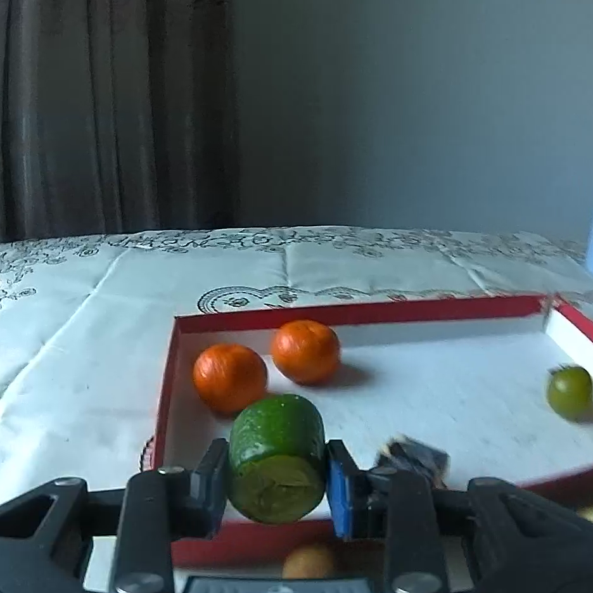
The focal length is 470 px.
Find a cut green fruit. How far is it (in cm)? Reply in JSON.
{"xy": [276, 466], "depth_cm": 12.8}
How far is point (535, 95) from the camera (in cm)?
92.7
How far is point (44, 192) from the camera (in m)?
0.726
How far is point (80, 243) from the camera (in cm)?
62.1
